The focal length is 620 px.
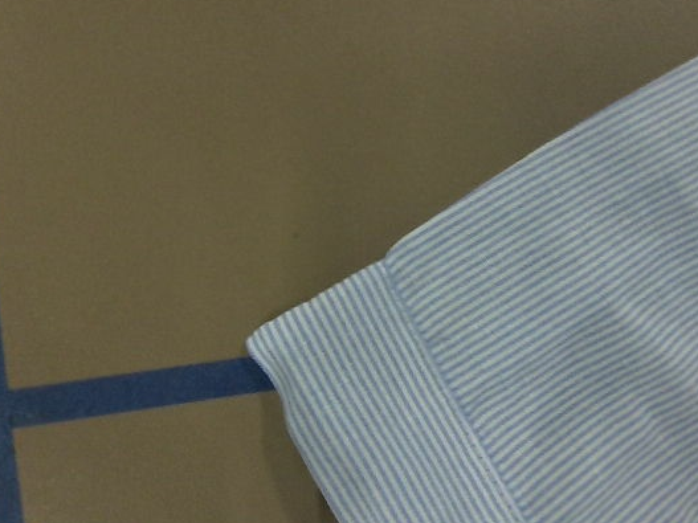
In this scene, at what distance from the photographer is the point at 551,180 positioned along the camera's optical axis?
0.18m

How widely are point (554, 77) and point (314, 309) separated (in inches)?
3.83

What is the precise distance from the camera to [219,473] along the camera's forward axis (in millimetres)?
167

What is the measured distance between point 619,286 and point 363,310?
0.249 feet

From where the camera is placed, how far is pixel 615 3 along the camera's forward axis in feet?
0.59

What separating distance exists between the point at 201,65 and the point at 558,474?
0.15 meters

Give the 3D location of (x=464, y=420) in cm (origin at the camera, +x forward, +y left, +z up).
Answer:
(17.0, -3.2, -4.4)

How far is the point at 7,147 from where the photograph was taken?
0.521ft

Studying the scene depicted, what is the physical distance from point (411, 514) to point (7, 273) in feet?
0.40

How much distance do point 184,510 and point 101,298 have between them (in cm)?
6.0

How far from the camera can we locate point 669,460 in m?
0.18

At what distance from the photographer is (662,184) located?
0.596ft

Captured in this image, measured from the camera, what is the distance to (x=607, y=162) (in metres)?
0.18

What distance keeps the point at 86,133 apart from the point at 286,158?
5.2 centimetres

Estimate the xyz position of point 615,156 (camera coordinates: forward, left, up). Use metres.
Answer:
(0.180, -0.079, 0.031)

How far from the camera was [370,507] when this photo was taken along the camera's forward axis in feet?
0.54

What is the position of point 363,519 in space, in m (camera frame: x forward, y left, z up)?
(0.163, -0.004, -0.068)

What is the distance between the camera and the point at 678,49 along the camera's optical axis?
0.18 meters
